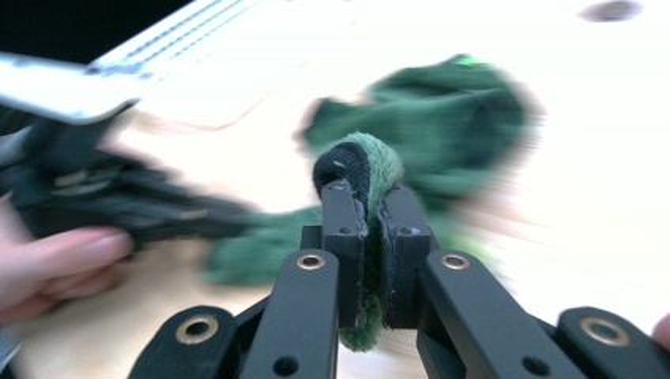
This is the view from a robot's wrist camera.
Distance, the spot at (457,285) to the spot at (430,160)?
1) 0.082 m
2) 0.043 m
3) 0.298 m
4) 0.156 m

4

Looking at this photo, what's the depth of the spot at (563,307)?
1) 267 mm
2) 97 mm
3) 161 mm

3

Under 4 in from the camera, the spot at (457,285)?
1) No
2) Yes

2

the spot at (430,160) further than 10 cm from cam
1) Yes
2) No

1

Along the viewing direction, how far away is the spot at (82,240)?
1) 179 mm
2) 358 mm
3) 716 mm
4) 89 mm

1

